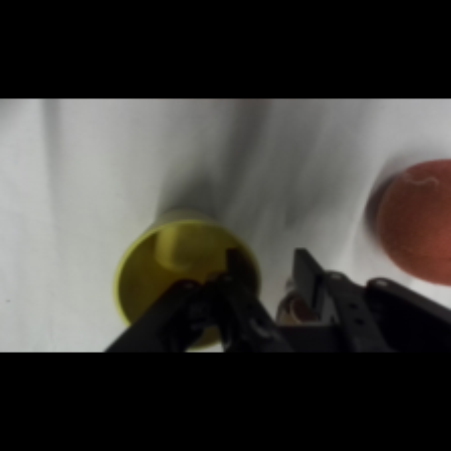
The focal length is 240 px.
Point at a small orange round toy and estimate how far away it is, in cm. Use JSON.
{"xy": [413, 216], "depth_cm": 16.5}
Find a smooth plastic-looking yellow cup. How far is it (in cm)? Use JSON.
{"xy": [190, 244], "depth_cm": 19.4}
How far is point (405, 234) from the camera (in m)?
0.17
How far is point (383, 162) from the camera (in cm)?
20.5
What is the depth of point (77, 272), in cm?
20.9
